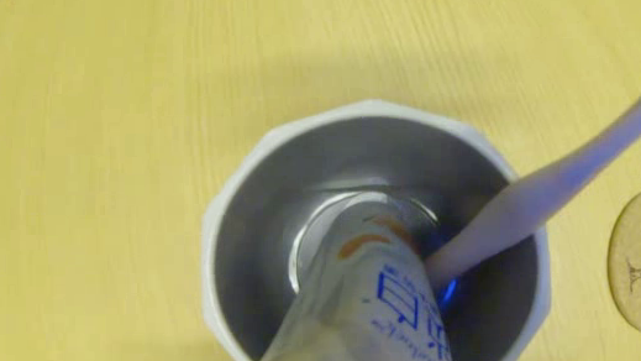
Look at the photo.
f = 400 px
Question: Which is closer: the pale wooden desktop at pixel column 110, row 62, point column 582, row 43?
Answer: point column 582, row 43

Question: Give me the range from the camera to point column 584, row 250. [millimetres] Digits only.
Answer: 173

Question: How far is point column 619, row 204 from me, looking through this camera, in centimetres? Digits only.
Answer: 17.7

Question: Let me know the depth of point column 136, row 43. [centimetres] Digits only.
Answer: 24.2

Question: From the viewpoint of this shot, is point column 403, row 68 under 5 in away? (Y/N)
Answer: N

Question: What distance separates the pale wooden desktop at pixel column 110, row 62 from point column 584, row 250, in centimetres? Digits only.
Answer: 32.8

